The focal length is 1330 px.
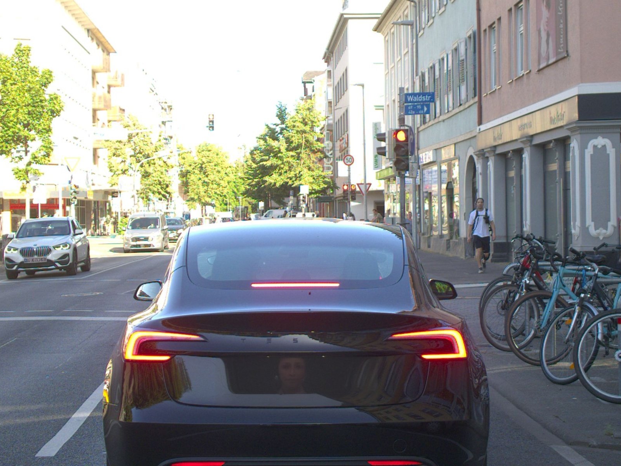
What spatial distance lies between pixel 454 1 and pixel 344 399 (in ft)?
142

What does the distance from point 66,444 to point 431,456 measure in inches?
141

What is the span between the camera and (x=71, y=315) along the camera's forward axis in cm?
1950

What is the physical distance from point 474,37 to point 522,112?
8.59 metres

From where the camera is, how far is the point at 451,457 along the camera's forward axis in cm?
577

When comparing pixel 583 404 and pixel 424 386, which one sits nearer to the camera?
pixel 424 386

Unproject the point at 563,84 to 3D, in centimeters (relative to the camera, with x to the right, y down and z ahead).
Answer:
(573, -335, 3018)

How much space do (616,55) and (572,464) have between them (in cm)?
2033

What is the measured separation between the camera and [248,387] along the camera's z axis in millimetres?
5738

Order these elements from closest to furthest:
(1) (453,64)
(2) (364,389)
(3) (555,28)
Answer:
(2) (364,389), (3) (555,28), (1) (453,64)

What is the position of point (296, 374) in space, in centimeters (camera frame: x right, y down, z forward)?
(-6, 61, 575)

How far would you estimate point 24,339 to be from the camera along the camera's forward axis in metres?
16.2

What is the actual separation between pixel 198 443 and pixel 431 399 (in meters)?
1.05

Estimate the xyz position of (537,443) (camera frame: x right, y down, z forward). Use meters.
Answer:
(1.48, 1.37, 8.73)

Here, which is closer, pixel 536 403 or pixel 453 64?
pixel 536 403

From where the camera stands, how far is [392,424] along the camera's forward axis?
5.66 meters

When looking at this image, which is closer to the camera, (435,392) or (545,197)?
(435,392)

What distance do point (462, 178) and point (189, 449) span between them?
41.1 metres

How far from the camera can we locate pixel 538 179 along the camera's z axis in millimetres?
32538

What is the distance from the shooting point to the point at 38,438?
8.89 meters

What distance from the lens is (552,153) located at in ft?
106

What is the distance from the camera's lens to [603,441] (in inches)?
342

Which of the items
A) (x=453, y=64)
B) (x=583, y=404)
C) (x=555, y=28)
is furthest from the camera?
(x=453, y=64)
